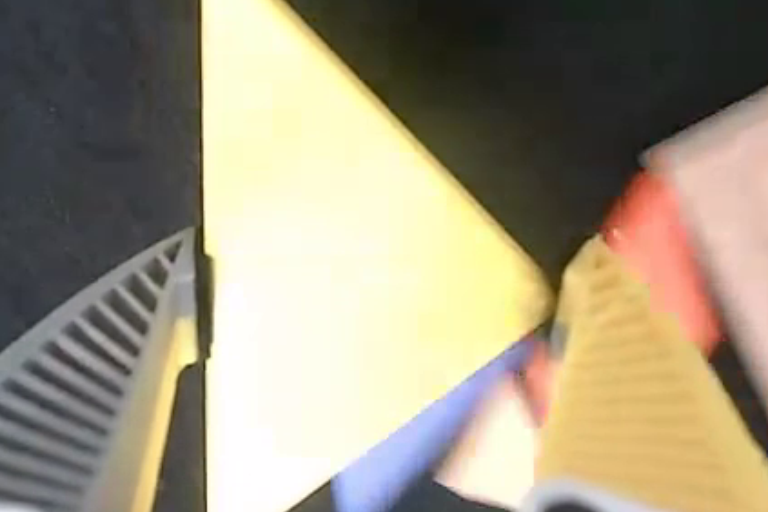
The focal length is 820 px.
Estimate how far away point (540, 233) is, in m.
0.162
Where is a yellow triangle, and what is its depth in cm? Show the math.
Pixel: (371, 284)
Endpoints: (205, 246), (514, 243)
Span in the image = √((514 - 205)² + (246 - 243)²) = 309 px
Actual span ≈ 4.5 cm
Depth = focal length · actual span / span in the image = 820 · 4.5 / 309 = 11.9 cm
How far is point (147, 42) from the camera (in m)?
0.149
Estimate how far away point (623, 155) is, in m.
0.155
